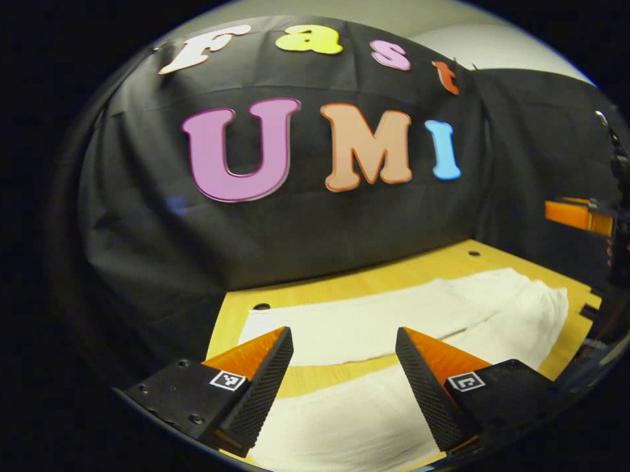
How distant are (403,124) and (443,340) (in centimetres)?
70.6

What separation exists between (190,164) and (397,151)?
605 millimetres

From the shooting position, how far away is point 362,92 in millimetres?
498

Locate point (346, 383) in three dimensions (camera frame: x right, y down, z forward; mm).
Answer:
(42, 287, 272)

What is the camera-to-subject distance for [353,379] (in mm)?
281

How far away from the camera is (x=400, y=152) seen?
57.7cm

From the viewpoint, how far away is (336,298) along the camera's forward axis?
0.557m

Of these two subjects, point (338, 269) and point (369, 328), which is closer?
point (369, 328)

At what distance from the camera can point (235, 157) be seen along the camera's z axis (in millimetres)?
480

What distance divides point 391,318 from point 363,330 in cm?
7.7

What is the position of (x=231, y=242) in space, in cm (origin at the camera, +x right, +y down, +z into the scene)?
(-23.2, 2.0, 55.3)

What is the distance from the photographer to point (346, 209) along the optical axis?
1.954 ft

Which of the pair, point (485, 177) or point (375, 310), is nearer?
point (375, 310)

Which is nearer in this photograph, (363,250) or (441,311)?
(441,311)

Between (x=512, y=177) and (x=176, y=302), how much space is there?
142.5 cm

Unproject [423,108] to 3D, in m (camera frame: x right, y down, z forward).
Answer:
(0.365, -0.533, 0.549)

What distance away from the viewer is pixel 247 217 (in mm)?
539

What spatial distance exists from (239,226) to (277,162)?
8.48 inches

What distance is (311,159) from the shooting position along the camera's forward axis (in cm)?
52.9

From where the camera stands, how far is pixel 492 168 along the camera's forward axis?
2.078 ft

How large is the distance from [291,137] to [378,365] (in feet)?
2.040
